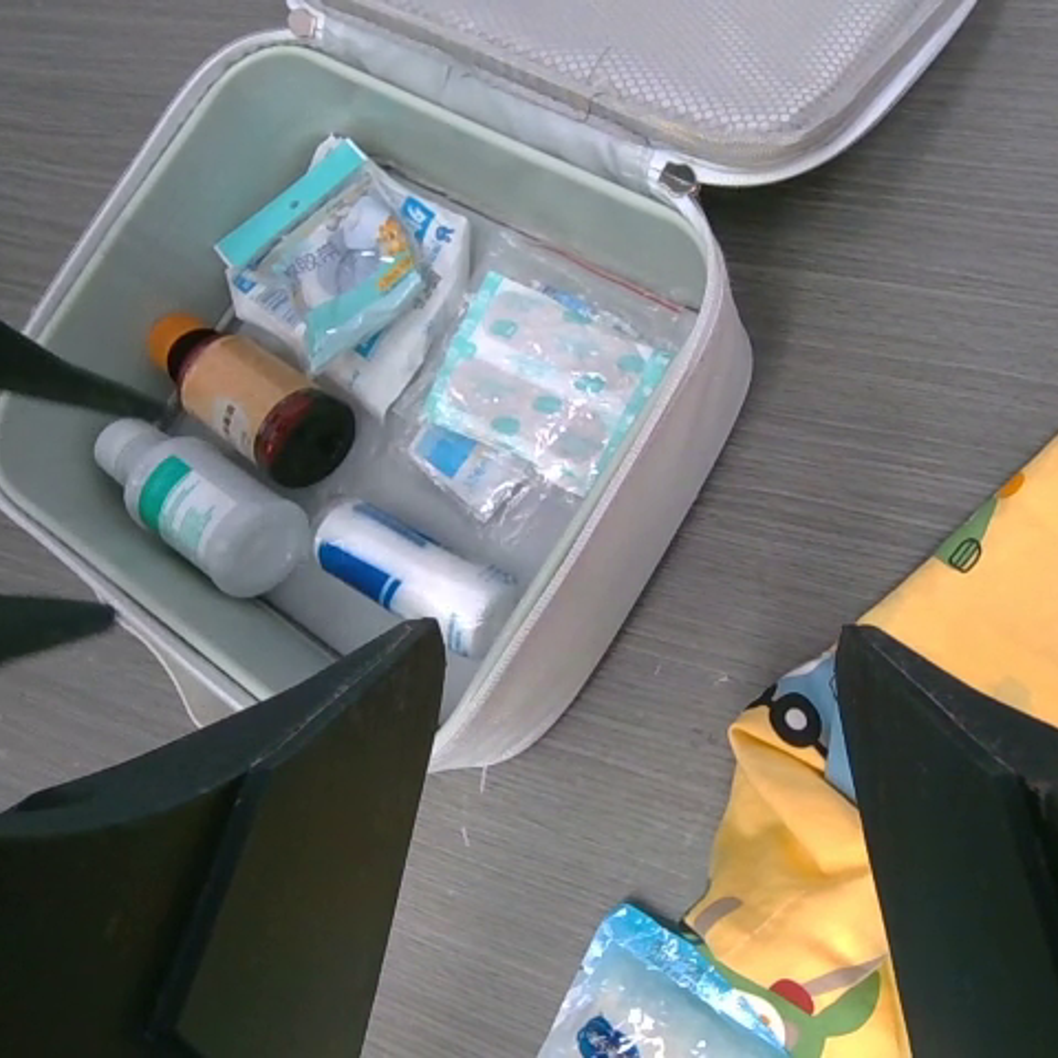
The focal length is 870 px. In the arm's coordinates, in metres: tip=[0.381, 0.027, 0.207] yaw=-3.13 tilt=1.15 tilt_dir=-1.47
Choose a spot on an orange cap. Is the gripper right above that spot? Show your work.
Orange cap: at (179, 325)
Going straight down, the gripper lands at: (742, 710)
Offset right in the picture ≈ -0.247 m
Offset up in the picture ≈ 0.174 m
Picture right, in the arm's axes = (cos(yaw), sin(yaw)) = (cos(-3.13), sin(-3.13)) = (-1.000, -0.012)
Picture up, in the arm's axes = (-sin(yaw), cos(yaw)) = (0.012, -1.000)
Move = offset right · picture right + offset up · picture up = -0.247 · (-1.000, -0.012) + 0.174 · (0.012, -1.000) = (0.249, -0.171) m
New position = tip + move = (0.381, 0.027) + (0.249, -0.171) = (0.630, -0.144) m
Distance to move = √(0.249² + (-0.171)²) = 0.302 m
Lined up (within 0.02 m)? 0.302 ≥ 0.02, so no
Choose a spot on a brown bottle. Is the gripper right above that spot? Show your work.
Brown bottle: at (256, 402)
Going straight down, the gripper lands at: (742, 710)
Offset right in the picture ≈ -0.195 m
Offset up in the picture ≈ 0.127 m
Picture right, in the arm's axes = (cos(yaw), sin(yaw)) = (cos(-3.13), sin(-3.13)) = (-1.000, -0.012)
Picture up, in the arm's axes = (-sin(yaw), cos(yaw)) = (0.012, -1.000)
Move = offset right · picture right + offset up · picture up = -0.195 · (-1.000, -0.012) + 0.127 · (0.012, -1.000) = (0.197, -0.125) m
New position = tip + move = (0.381, 0.027) + (0.197, -0.125) = (0.578, -0.098) m
Distance to move = √(0.197² + (-0.125)²) = 0.233 m
Lined up (within 0.02 m)? 0.233 ≥ 0.02, so no
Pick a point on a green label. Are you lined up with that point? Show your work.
Green label: at (164, 479)
Going straight down, the gripper lands at: (742, 710)
Offset right in the picture ≈ -0.235 m
Offset up in the picture ≈ 0.097 m
Picture right, in the arm's axes = (cos(yaw), sin(yaw)) = (cos(-3.13), sin(-3.13)) = (-1.000, -0.012)
Picture up, in the arm's axes = (-sin(yaw), cos(yaw)) = (0.012, -1.000)
Move = offset right · picture right + offset up · picture up = -0.235 · (-1.000, -0.012) + 0.097 · (0.012, -1.000) = (0.236, -0.094) m
New position = tip + move = (0.381, 0.027) + (0.236, -0.094) = (0.617, -0.067) m
Distance to move = √(0.236² + (-0.094)²) = 0.254 m
Lined up (within 0.02 m)? 0.254 ≥ 0.02, so no
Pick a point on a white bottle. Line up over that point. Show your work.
White bottle: at (243, 534)
Going straight down, the gripper lands at: (742, 710)
Offset right in the picture ≈ -0.197 m
Offset up in the picture ≈ 0.072 m
Picture right, in the arm's axes = (cos(yaw), sin(yaw)) = (cos(-3.13), sin(-3.13)) = (-1.000, -0.012)
Picture up, in the arm's axes = (-sin(yaw), cos(yaw)) = (0.012, -1.000)
Move = offset right · picture right + offset up · picture up = -0.197 · (-1.000, -0.012) + 0.072 · (0.012, -1.000) = (0.198, -0.070) m
New position = tip + move = (0.381, 0.027) + (0.198, -0.070) = (0.579, -0.043) m
Distance to move = √(0.198² + (-0.070)²) = 0.210 m
Lined up to begin with (within 0.02 m)? 0.210 ≥ 0.02, so no
